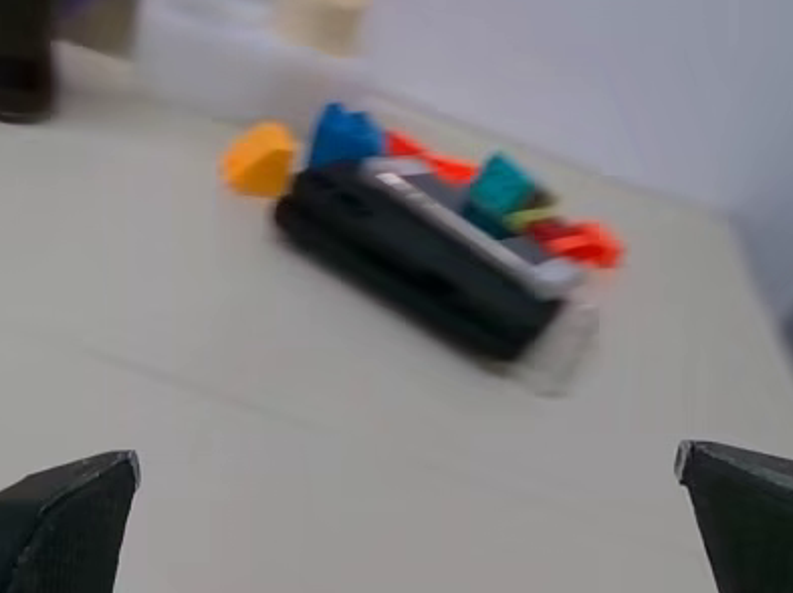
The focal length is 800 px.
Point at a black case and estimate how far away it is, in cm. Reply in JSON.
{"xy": [337, 218], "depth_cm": 40.5}
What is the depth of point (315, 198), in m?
0.407
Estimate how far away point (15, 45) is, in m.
0.419
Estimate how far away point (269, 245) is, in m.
0.419
